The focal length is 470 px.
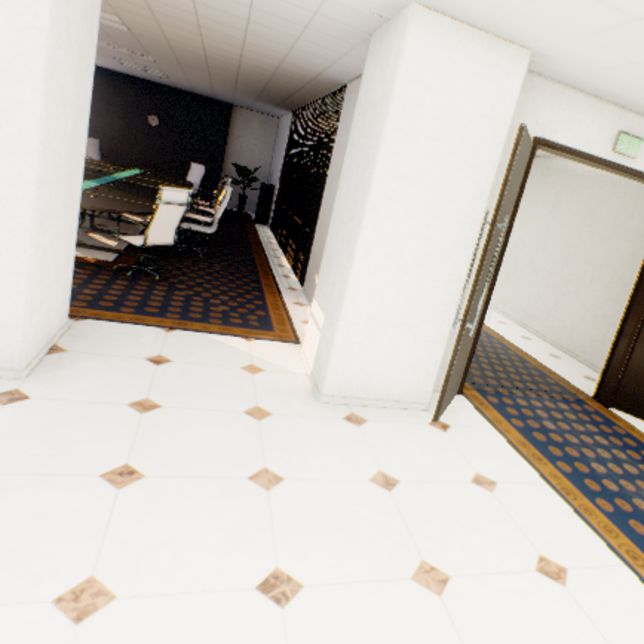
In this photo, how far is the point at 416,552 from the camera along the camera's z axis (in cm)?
252

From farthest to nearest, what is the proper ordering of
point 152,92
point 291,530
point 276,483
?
point 152,92 > point 276,483 > point 291,530

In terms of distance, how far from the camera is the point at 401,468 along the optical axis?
127 inches

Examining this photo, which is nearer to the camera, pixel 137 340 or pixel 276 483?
pixel 276 483

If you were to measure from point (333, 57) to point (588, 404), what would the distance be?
4.82 metres

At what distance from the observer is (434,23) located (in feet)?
10.2

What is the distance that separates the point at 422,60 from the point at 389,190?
93 centimetres

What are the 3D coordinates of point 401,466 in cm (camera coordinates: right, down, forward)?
(56, 98, 326)

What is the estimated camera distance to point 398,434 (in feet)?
12.0

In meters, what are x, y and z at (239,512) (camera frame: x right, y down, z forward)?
(-0.41, 0.98, 2.60)

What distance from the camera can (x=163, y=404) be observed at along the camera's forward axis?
137 inches

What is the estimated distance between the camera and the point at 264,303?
6.20 m

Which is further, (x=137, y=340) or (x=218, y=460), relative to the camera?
(x=137, y=340)

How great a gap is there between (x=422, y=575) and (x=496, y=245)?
2.32 metres

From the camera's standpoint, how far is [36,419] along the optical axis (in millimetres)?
3060

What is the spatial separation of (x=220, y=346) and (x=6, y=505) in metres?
2.34

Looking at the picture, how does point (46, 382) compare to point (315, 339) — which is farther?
point (315, 339)

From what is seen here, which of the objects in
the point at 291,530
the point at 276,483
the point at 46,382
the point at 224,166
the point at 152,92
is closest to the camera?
the point at 291,530

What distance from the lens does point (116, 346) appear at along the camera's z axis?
4194mm

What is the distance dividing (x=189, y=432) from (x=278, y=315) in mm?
2778

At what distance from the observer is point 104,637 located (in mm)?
1894

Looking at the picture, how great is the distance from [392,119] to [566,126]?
6.00ft

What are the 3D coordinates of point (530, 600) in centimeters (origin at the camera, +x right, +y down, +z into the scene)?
(105, 138, 234)
